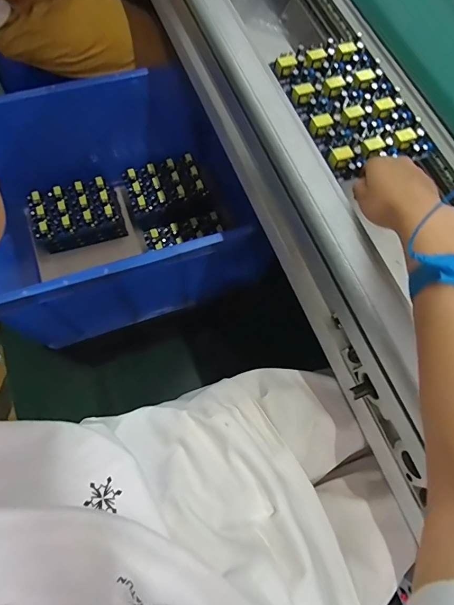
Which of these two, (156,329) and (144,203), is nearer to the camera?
(144,203)

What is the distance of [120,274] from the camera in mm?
597

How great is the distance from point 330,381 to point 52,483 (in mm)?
348

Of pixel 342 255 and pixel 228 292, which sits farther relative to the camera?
pixel 228 292

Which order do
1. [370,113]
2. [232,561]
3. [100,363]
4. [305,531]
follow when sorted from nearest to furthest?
[232,561]
[305,531]
[370,113]
[100,363]

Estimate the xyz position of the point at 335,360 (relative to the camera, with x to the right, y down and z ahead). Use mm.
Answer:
(139, 74, 459)

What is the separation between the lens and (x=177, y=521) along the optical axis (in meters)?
0.33

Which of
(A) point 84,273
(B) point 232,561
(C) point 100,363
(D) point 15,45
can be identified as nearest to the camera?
(B) point 232,561

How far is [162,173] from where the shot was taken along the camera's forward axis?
0.91 m

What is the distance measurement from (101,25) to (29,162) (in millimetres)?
313

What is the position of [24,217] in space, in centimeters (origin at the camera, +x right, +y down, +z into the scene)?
(-49.3, -20.7, 89.2)

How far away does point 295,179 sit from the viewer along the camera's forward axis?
0.39 metres

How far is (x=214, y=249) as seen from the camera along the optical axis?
640 millimetres

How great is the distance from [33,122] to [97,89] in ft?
0.47

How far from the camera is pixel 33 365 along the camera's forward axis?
3.325 feet

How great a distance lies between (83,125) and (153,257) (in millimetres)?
416

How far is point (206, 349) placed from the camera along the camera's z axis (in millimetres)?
1130

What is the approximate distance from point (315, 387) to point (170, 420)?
0.20 m

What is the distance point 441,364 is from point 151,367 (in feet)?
3.17

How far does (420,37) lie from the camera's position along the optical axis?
1.00 m

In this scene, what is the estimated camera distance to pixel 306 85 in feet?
1.43

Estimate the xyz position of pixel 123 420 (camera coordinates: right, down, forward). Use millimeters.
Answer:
(-120, 137, 420)

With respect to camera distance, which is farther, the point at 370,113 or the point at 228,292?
the point at 228,292
